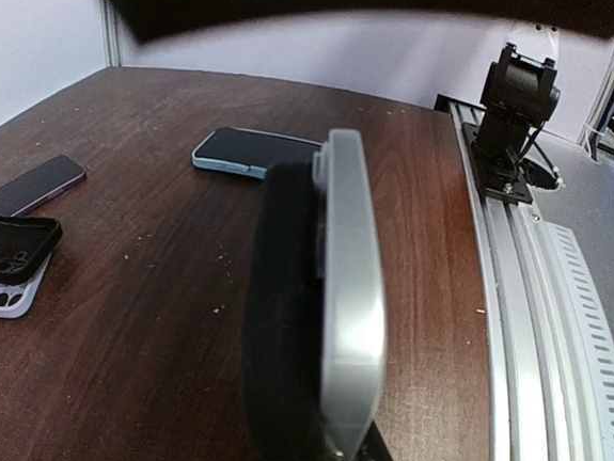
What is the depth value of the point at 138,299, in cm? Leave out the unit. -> 22.6
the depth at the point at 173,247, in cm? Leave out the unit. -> 26.7
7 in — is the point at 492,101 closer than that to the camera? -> No.
